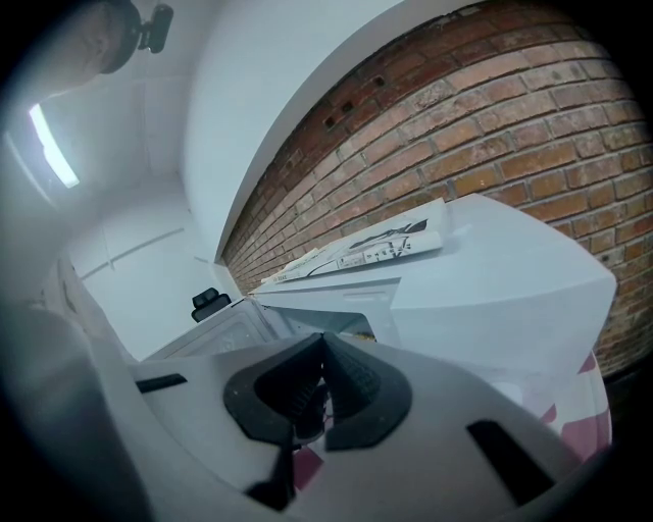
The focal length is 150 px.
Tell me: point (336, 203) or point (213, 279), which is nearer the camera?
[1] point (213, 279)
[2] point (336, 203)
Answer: 2
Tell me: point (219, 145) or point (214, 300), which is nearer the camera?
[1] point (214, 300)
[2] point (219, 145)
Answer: 2
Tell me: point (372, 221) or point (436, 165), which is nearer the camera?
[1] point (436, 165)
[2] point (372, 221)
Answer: 1
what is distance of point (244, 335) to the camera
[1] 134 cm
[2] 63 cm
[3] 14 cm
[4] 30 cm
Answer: 4
